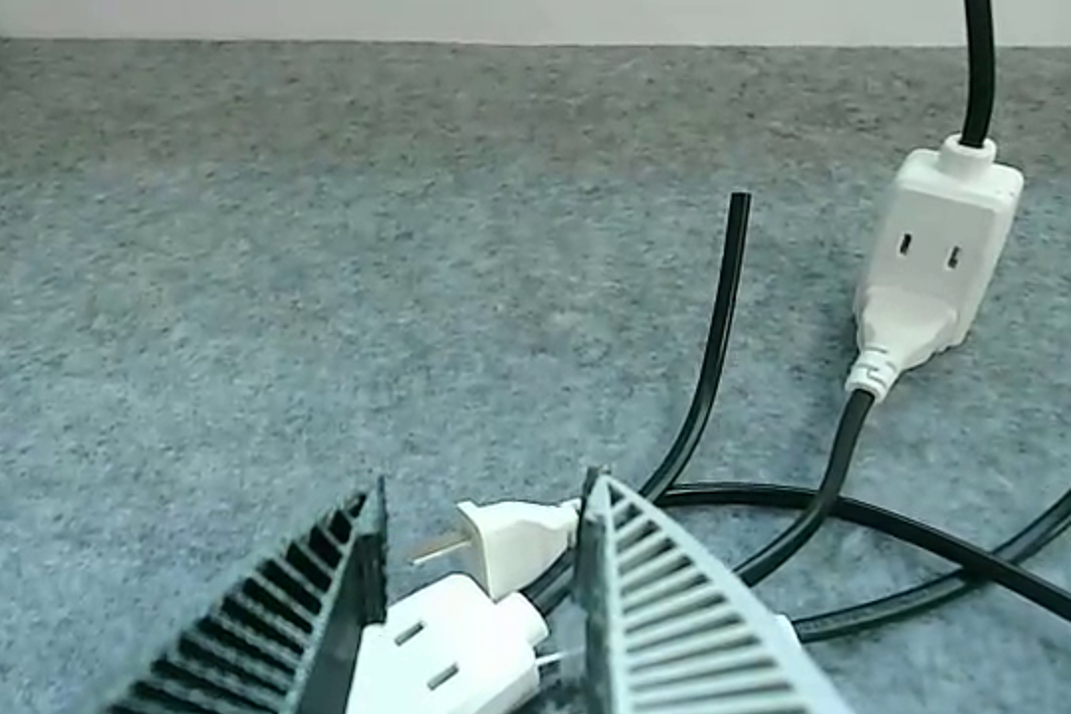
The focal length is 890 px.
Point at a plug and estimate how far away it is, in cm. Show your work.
Location: (954, 203)
Endpoints: (886, 395), (971, 150)
Apparent size = sqrt((971 - 886)^2 + (395 - 150)^2) = 259 px
Actual size ≈ 6.2 cm
Depth = focal length * actual size / apparent size = 890 * 6.2 / 259 = 21.3 cm
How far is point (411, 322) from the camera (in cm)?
27.7
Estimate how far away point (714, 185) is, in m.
0.310
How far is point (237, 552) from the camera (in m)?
0.221
